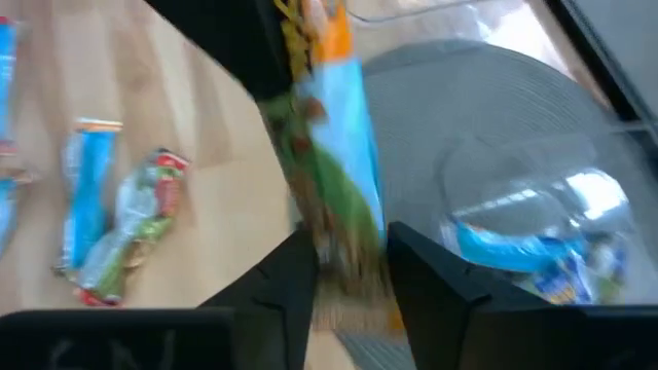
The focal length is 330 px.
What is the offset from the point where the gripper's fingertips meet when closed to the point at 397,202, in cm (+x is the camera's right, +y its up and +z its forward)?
(5.3, 0.0, 19.6)

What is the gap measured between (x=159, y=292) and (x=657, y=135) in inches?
19.84

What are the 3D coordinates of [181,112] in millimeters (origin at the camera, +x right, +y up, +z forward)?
(-135, 65, 309)

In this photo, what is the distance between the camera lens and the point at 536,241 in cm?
28.0

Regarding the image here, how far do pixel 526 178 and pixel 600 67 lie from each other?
177 mm

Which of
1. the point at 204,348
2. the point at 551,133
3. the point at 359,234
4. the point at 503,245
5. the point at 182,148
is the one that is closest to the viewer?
the point at 204,348

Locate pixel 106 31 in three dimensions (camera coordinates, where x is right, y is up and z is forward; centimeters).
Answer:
(-21.7, 14.9, 32.6)

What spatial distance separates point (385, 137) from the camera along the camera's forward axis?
324mm

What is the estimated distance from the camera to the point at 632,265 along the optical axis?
0.311 metres

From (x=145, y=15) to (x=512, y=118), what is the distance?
39.1 cm

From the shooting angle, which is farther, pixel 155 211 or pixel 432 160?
pixel 432 160

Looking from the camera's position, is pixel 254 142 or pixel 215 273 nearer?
pixel 215 273

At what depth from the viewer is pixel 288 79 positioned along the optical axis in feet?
0.272

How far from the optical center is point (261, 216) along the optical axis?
0.289 m

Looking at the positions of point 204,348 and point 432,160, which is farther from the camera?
point 432,160

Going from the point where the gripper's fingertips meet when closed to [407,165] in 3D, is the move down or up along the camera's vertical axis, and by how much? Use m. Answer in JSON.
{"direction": "up", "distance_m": 0.035}

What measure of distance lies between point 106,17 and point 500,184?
0.421 meters

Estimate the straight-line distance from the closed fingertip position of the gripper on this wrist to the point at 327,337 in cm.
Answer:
18.8

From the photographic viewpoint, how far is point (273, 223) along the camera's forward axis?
288 millimetres

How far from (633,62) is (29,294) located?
62.6 cm

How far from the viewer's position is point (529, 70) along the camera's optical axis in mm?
369

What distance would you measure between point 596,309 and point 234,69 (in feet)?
0.268

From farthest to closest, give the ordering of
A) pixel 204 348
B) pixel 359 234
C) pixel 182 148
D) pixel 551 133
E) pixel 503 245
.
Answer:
1. pixel 551 133
2. pixel 182 148
3. pixel 503 245
4. pixel 359 234
5. pixel 204 348

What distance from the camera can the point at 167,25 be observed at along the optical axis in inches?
13.22

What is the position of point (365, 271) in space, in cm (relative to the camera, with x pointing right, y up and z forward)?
(1.1, -2.6, 9.9)

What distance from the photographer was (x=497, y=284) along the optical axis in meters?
0.066

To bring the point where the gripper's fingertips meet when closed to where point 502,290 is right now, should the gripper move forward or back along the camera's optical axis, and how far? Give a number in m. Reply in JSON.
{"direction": "back", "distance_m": 0.046}
